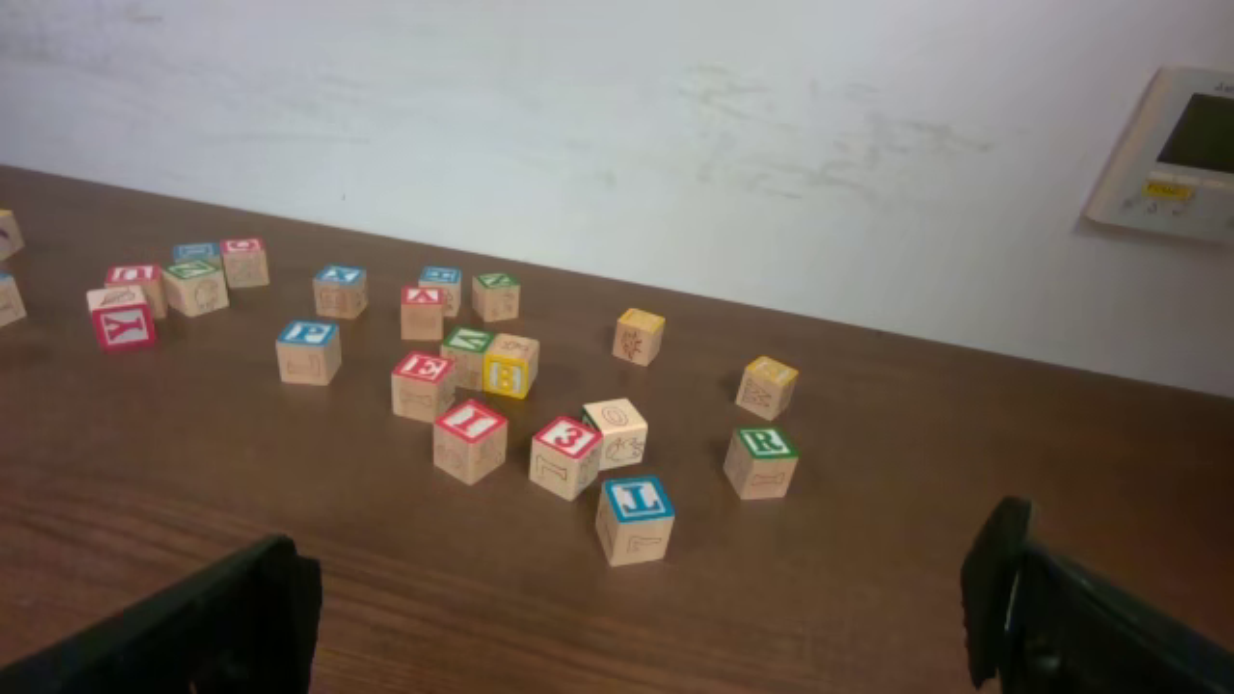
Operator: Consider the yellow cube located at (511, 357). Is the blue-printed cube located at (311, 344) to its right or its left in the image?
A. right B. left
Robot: B
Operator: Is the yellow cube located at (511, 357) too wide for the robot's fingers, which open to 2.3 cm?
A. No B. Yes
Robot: B
